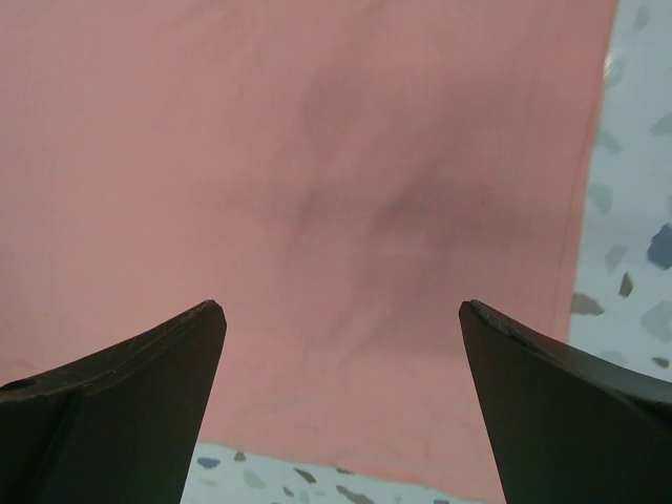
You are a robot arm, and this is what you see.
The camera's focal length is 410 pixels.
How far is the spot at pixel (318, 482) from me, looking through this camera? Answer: 29.0 cm from the camera.
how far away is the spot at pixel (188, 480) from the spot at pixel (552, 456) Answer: Roughly 32.0 cm in a straight line.
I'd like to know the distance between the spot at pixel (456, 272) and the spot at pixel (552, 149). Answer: Best guess: 7.3 cm.
